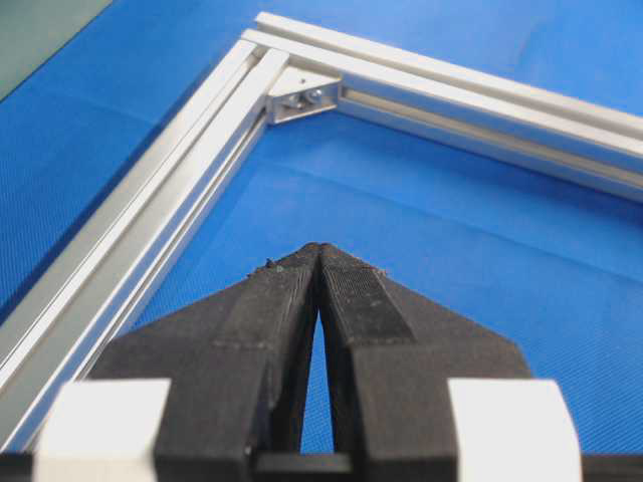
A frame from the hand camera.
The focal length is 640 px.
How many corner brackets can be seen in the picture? There is one corner bracket.
Can you measure the corner bracket near 301,92 to the surface at 164,400? (Unit: mm) Leave out the unit. 278
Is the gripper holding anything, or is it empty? It is empty.
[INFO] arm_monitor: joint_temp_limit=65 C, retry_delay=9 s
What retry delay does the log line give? 9 s
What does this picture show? Dark gripper fingers with white patches point over a blue surface, where silvery metal rails meet at a corner with a small bracket.
